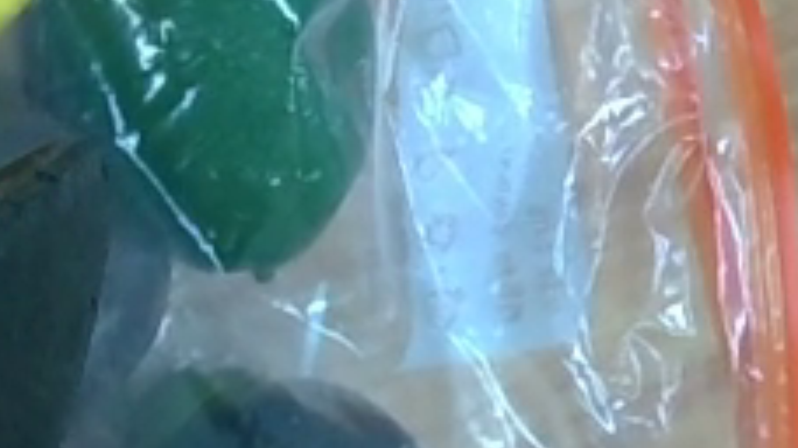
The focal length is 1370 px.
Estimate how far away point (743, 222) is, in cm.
29.7
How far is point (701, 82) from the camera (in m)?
0.307
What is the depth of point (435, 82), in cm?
35.2
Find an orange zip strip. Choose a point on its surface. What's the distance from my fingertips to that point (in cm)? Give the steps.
Where the fingertips would meet: at (494, 196), depth ≈ 14.9 cm
Orange zip strip: at (764, 320), depth ≈ 29.2 cm
Forward = object depth - fingertip depth = 29.2 - 14.9 = 14.3 cm
Right of the fingertips ≈ 5.7 cm
Down from the fingertips ≈ 4.4 cm
Total distance = √(forward² + right² + down²) = √(14.3² + 5.7² + 4.4²) = 16.0 cm
